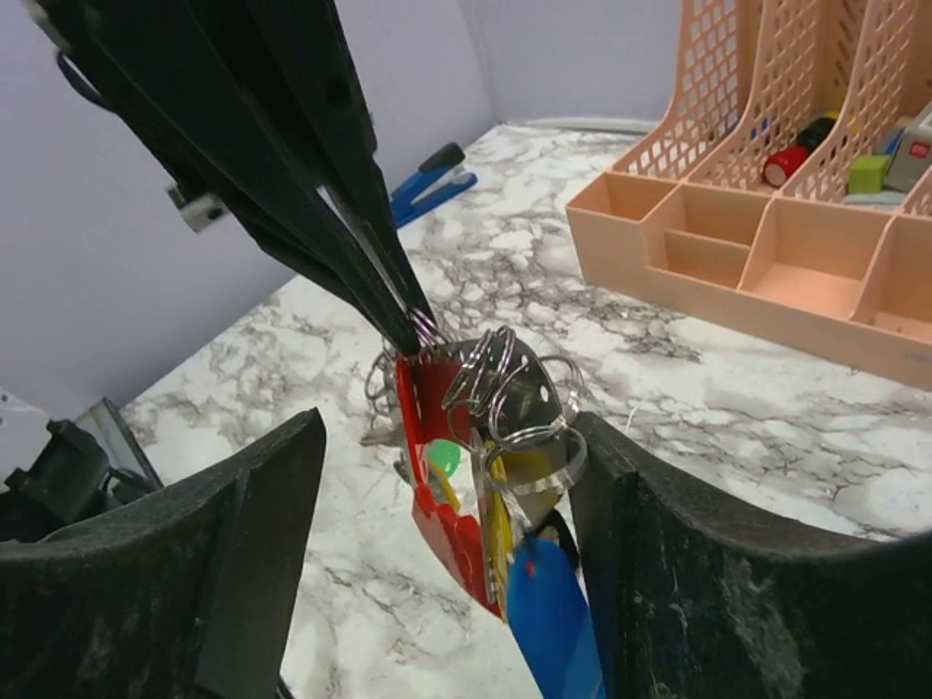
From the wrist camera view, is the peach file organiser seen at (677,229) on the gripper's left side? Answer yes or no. no
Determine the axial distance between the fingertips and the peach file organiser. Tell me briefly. 31.9 cm more.
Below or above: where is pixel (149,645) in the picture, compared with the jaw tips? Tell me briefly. In the picture, pixel (149,645) is below the jaw tips.
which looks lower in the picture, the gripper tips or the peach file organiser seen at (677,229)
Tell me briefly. The gripper tips are lower in the picture.
